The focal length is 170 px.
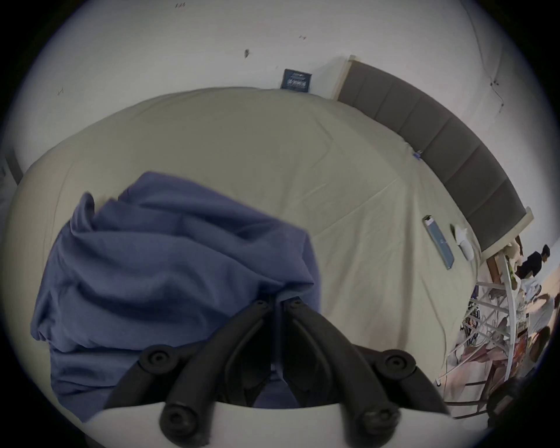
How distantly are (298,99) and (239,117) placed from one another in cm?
38.2

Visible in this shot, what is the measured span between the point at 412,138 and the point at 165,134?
0.863 meters

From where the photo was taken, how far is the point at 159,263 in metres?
0.116

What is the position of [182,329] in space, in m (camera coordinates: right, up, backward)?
(-0.084, -0.090, -0.107)

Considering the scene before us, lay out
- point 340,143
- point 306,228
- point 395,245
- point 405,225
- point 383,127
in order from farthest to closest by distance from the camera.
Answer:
point 383,127 → point 340,143 → point 405,225 → point 395,245 → point 306,228

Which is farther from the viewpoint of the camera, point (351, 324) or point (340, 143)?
point (340, 143)

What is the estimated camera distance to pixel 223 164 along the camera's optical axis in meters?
0.230

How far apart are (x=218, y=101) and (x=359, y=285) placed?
0.581 m

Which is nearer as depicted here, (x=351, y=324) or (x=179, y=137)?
(x=351, y=324)

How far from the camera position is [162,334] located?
0.322ft

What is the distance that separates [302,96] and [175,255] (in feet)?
2.703

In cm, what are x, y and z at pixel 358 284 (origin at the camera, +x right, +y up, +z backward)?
(9.3, -7.1, -17.5)

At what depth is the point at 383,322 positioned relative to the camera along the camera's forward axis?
6.04 inches

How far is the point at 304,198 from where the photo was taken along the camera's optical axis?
22.8 centimetres

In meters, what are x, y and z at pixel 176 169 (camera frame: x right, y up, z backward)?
(-0.155, 0.083, -0.206)

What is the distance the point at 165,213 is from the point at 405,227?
0.371 metres

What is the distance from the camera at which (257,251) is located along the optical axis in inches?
5.11

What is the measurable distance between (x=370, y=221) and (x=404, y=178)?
0.273 metres

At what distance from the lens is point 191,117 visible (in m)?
0.309

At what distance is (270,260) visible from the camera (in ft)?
0.413

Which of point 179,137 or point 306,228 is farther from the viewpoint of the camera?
point 179,137

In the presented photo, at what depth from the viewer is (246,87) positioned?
1.911 ft

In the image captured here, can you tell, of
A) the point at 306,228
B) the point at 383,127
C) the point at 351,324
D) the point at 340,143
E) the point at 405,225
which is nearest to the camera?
the point at 351,324
